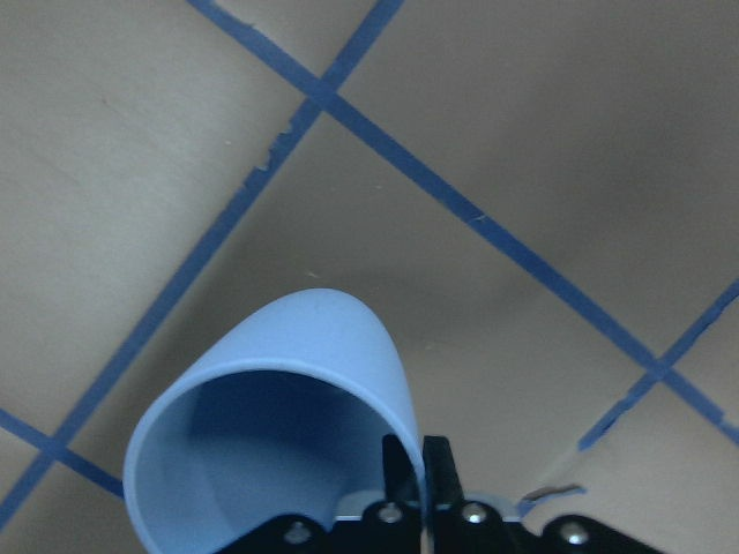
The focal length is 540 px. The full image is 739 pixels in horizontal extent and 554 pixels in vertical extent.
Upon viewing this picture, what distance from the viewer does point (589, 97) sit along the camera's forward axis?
0.854ft

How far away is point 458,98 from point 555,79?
48 millimetres

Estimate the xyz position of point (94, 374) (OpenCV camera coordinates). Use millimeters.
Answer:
(-148, 51, 285)

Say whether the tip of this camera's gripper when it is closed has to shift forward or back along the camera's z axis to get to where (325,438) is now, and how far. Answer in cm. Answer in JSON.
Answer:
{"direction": "forward", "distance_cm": 5.5}

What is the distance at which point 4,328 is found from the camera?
277 mm

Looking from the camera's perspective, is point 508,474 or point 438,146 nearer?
point 438,146

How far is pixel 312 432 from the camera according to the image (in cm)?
21.7

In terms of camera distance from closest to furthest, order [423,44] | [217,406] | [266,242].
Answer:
[217,406] → [423,44] → [266,242]

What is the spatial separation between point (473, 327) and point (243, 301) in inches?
4.84

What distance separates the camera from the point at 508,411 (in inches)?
11.87

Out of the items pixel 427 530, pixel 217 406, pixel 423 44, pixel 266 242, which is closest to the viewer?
pixel 427 530

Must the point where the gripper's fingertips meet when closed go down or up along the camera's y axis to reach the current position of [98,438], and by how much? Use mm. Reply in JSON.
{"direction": "down", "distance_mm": 30}

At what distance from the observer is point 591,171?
27.0cm

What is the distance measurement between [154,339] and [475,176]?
0.612 feet

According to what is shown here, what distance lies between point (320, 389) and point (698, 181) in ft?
0.71

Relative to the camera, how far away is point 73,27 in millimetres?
243

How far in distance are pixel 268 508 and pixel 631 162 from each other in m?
0.23

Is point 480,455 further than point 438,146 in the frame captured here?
Yes

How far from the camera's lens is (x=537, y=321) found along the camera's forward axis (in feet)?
0.95

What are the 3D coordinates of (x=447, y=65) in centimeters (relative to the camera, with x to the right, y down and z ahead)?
(3.5, -10.2, 25.4)

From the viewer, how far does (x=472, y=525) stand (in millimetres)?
109

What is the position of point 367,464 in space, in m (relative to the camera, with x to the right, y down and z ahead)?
(-0.002, 0.067, 0.194)

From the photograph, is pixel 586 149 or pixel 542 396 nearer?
pixel 586 149

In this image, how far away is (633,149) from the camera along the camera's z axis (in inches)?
10.54

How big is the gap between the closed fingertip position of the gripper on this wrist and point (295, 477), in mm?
53

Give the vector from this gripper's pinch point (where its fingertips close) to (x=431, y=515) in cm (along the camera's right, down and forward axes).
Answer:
(0.1, -0.2, -3.6)

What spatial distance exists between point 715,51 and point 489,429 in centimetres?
22.5
